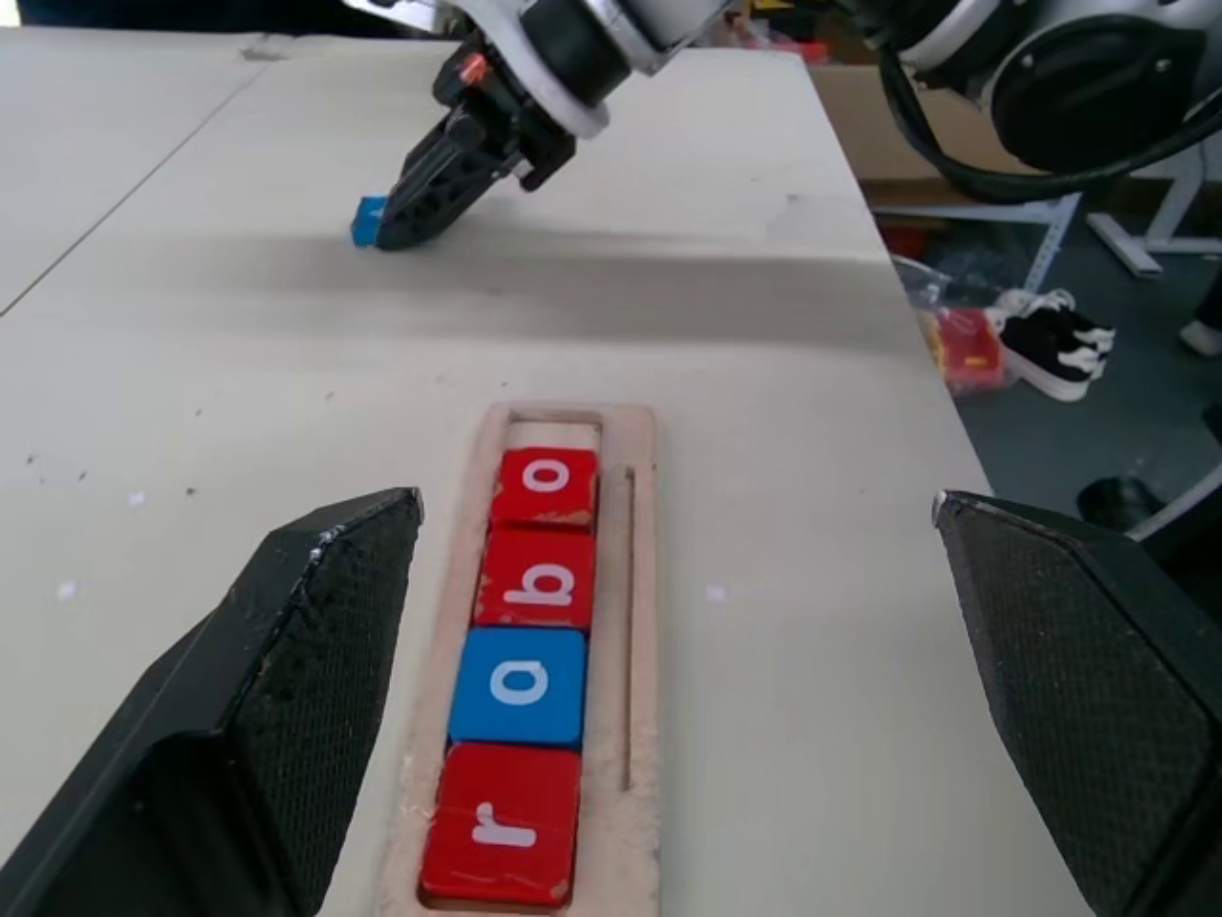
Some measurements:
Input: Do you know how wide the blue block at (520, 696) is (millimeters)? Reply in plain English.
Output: Roughly 31 mm.
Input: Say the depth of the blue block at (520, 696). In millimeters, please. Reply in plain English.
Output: It's about 181 mm away.
